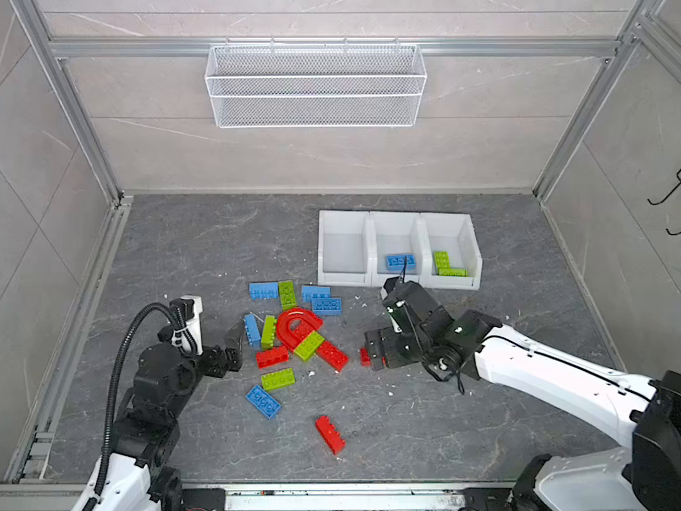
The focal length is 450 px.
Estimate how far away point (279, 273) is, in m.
1.066
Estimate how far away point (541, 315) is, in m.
0.998
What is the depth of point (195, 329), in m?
0.717
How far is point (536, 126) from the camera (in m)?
1.113
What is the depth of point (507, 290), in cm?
103.9
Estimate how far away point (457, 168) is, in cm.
121.1
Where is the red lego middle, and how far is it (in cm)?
(336, 358), 91.5 cm
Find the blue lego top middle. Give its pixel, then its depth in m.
(308, 292), 0.996 m
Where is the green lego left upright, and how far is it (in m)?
(269, 333), 0.938 m
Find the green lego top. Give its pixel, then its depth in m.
(286, 289), 1.017 m
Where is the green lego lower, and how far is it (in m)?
(288, 375), 0.899 m
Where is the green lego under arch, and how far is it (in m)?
(309, 346), 0.930 m
